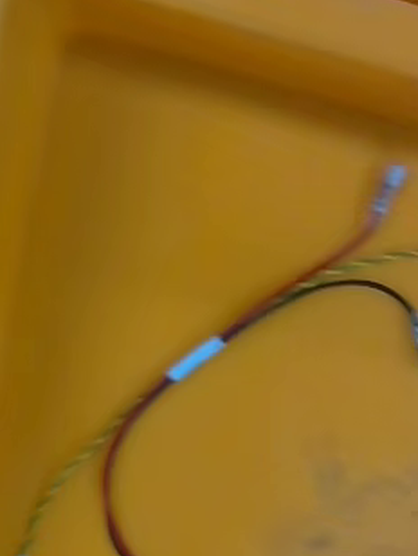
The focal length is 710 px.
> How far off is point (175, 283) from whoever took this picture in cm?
about 25.5 cm
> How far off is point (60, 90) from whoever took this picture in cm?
about 24.3 cm
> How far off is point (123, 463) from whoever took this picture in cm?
about 26.8 cm
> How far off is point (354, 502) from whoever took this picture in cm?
about 27.0 cm
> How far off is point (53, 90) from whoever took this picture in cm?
about 24.3 cm
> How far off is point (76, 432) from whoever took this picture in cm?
about 26.6 cm
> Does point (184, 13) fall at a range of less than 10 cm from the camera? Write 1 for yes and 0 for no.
0
